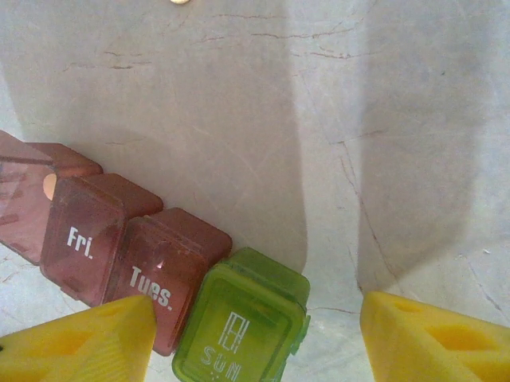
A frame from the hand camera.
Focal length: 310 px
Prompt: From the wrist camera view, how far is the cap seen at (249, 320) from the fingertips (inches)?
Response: 0.5in

